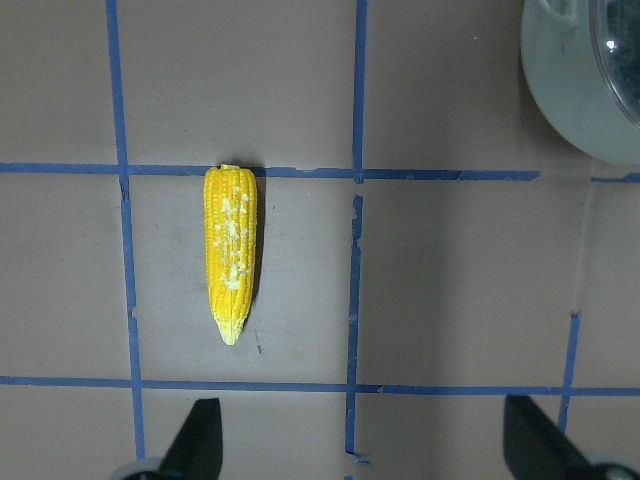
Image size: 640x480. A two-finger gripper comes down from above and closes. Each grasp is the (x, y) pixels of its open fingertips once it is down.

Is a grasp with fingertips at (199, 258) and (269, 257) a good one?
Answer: Yes

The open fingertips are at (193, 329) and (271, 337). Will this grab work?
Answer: No

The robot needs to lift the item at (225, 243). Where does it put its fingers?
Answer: [[200, 256], [267, 260]]

